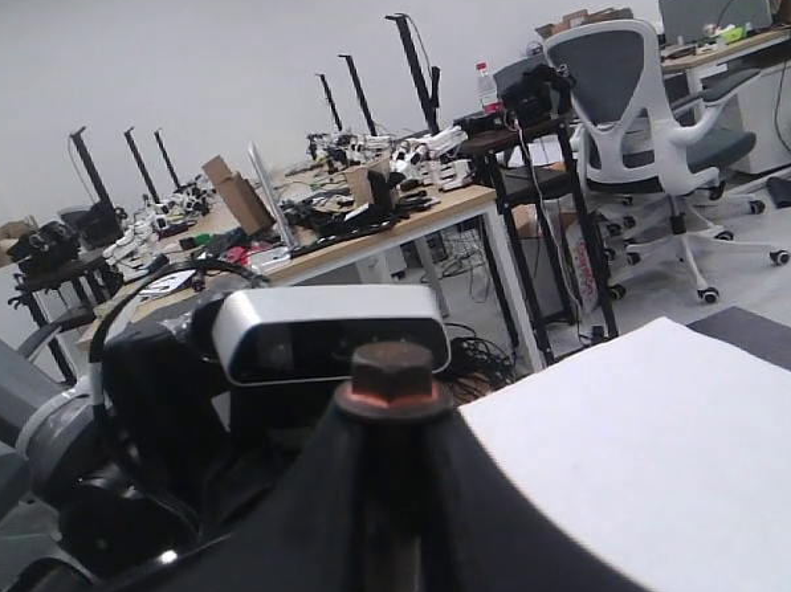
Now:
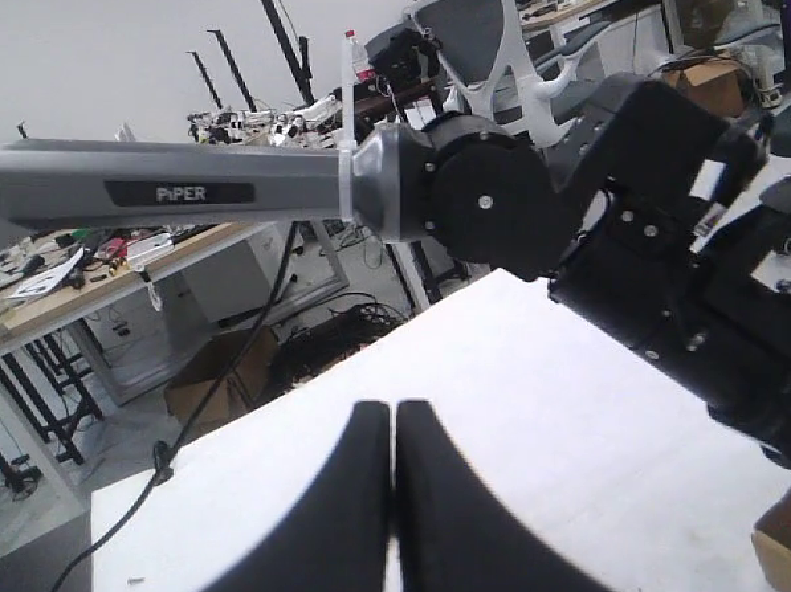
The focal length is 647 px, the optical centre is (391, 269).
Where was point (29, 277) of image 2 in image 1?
[155, 276]
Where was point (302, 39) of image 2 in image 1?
[434, 69]
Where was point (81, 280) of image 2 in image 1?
[202, 283]
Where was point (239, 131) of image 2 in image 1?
[358, 154]
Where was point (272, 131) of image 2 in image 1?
[394, 157]
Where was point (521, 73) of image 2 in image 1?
[657, 116]
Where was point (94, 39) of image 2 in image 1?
[232, 57]
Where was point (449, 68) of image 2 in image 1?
[578, 106]
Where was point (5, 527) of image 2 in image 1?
hidden
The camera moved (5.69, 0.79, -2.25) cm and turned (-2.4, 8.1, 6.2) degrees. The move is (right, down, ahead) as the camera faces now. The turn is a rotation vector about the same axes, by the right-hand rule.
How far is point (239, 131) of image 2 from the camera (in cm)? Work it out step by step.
In image 1: (358, 154)
Lens distortion: small
With the camera's turn undone = (358, 154) rotated by (2.4, -8.1, -6.2) degrees = (250, 133)
Disparity in x = 250 - 239 = 11 px
Pixels from centre = 250 - 391 = -141 px
Depth = (focal length * move right - pixels from centre * move ahead) / disparity = (647 * 5.69 - (-141) * (-2.25)) / 11 = (3681.43 - 317.25) / 11 = 3364.18 / 11 = 305.8 cm
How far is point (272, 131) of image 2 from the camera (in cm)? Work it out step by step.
In image 1: (394, 157)
Lens distortion: small
With the camera's turn undone = (394, 157) rotated by (2.4, -8.1, -6.2) degrees = (288, 133)
Disparity in x = 288 - 272 = 16 px
Pixels from centre = 288 - 391 = -103 px
Depth = (focal length * move right - pixels from centre * move ahead) / disparity = (647 * 5.69 - (-103) * (-2.25)) / 16 = (3681.43 - 231.75) / 16 = 3449.68 / 16 = 215.6 cm
